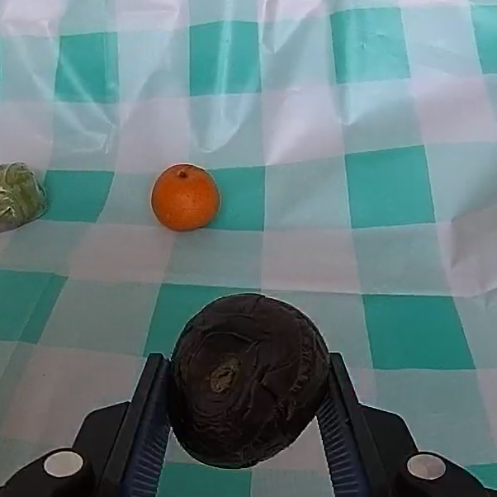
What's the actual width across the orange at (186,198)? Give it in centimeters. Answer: 4.3 centimeters
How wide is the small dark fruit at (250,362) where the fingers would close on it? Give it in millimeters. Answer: 35 millimeters
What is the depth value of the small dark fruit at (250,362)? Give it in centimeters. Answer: 10.9 centimeters
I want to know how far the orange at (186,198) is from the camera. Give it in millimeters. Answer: 315 millimeters
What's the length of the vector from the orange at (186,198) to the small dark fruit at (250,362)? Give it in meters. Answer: 0.217 meters
